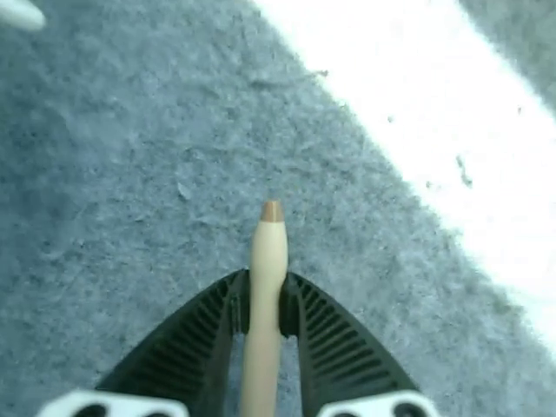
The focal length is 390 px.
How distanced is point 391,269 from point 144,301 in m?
0.10

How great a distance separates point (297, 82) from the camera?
157 millimetres

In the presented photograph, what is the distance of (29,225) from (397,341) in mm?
155

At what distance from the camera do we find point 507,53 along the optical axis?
0.16 m

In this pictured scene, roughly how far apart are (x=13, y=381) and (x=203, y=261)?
89 mm

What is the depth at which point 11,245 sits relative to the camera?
0.499ft

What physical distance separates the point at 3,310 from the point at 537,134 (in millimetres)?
229

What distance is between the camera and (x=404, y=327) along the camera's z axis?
0.540 ft

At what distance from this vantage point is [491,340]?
168 millimetres

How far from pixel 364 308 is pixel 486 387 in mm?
64

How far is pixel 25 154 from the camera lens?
0.495 ft

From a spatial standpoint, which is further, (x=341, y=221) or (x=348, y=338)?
(x=341, y=221)

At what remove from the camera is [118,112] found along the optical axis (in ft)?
0.50

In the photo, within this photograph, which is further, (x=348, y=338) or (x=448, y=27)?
(x=448, y=27)

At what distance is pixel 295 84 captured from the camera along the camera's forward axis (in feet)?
0.52

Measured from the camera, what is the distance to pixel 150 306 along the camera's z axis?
15.7 cm

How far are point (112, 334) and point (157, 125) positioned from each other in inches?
3.33

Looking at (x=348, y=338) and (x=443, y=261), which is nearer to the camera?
(x=348, y=338)

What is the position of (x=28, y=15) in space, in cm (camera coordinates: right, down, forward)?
(-9.9, -7.4, 14.8)

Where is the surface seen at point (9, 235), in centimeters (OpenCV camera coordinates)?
(-10.8, 1.0, 15.2)

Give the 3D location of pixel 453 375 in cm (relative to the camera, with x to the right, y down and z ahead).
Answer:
(7.0, 7.1, 16.7)
